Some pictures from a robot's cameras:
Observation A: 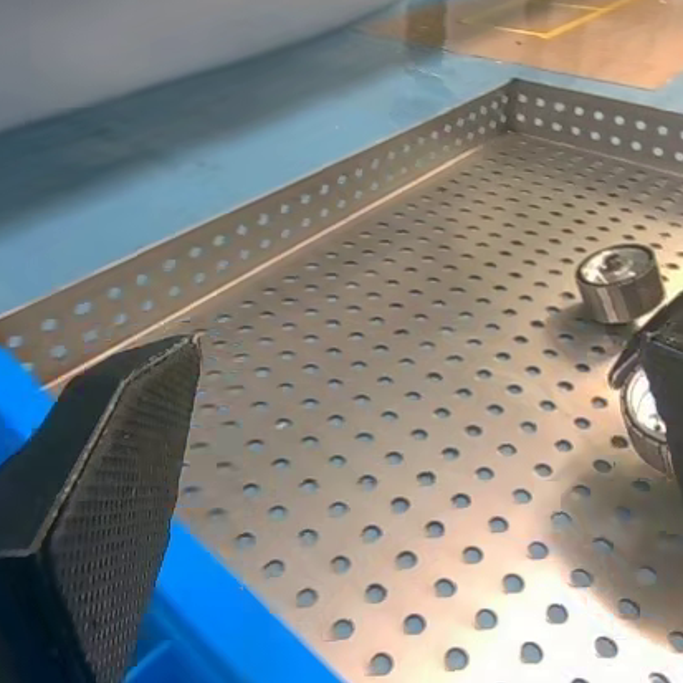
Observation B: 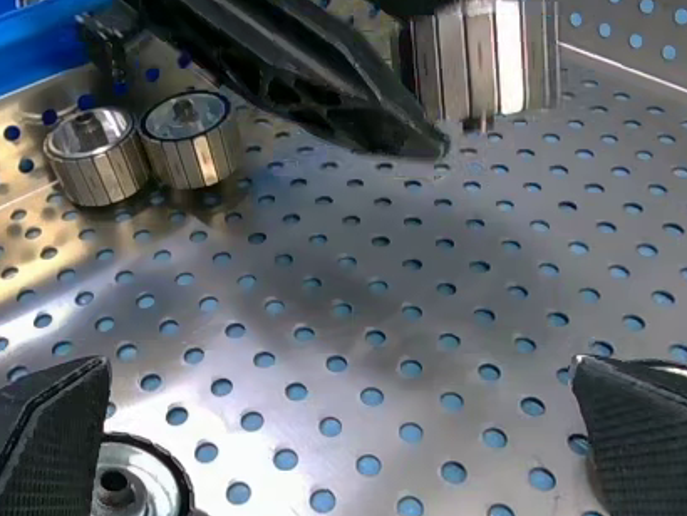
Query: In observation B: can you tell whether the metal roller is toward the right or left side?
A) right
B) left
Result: B
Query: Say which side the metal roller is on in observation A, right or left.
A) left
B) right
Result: B
